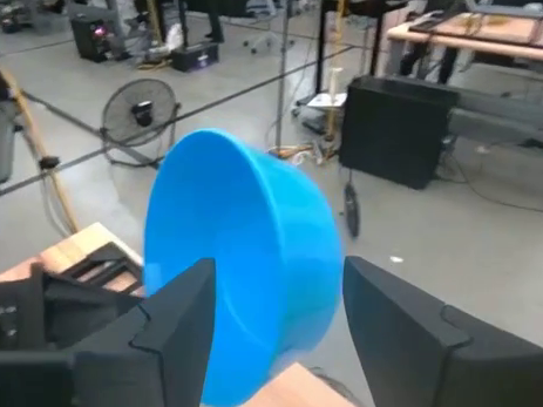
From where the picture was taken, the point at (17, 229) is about 2.07 m away.
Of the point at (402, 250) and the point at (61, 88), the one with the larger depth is the point at (61, 88).
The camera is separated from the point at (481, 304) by 1.73 m.
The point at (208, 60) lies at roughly 4.30 m from the camera.
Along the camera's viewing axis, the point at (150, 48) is 4.33 m out.
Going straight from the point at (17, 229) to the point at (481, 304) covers 2.43 m.
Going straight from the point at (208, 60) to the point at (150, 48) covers 0.70 m.
